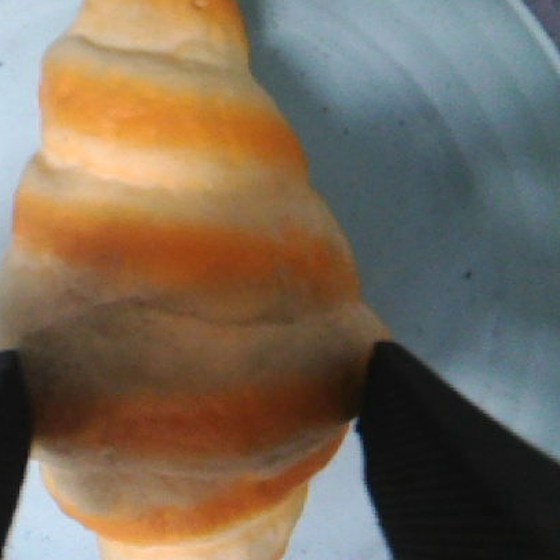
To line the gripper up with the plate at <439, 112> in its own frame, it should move 56mm right and 38mm up.
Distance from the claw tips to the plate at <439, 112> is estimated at 89mm.
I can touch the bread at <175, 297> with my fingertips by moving 5mm left, 19mm up and 2mm forward.
